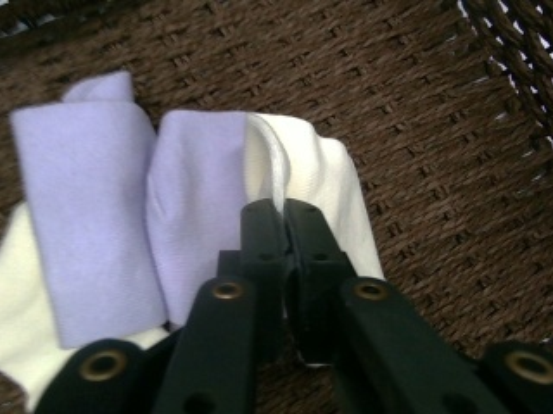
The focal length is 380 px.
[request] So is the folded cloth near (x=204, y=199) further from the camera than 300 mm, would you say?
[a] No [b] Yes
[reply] [a] No
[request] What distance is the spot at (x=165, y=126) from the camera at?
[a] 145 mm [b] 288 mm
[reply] [a] 145 mm
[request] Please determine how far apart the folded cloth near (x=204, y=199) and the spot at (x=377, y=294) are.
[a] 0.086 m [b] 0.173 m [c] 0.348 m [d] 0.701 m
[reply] [a] 0.086 m
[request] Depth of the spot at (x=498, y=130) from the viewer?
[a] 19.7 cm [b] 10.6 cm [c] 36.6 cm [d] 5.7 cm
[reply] [a] 19.7 cm
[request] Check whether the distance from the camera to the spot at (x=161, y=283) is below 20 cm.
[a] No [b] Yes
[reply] [b] Yes
